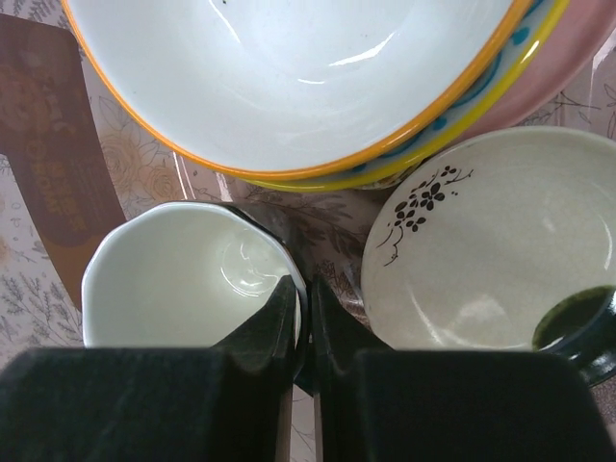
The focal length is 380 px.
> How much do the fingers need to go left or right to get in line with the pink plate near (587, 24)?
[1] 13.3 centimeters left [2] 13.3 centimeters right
[2]
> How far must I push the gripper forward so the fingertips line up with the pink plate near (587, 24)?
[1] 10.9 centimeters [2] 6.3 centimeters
[1]
